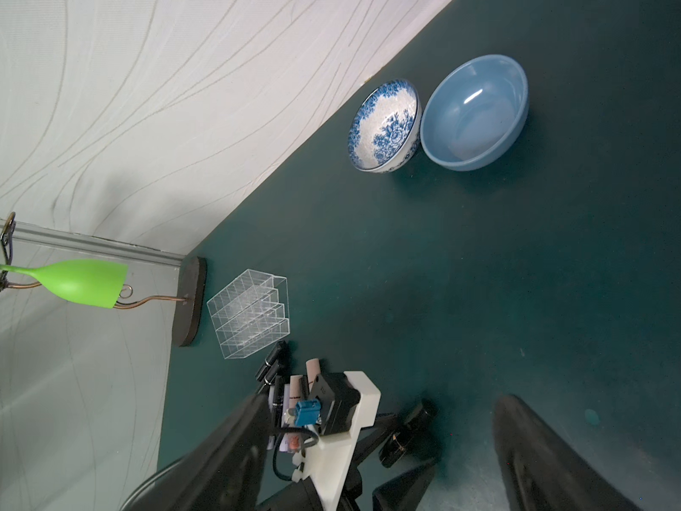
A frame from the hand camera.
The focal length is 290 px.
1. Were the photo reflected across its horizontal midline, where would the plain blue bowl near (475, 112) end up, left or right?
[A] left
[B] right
[B]
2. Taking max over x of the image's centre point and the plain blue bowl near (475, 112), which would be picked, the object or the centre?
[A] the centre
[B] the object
[B]
